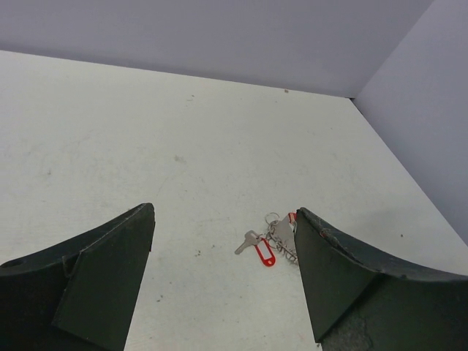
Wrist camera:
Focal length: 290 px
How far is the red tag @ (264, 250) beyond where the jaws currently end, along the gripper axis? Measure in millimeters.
115 mm

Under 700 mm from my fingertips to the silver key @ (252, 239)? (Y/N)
Y

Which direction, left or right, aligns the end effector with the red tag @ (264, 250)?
right

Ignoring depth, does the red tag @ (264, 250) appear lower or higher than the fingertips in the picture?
lower

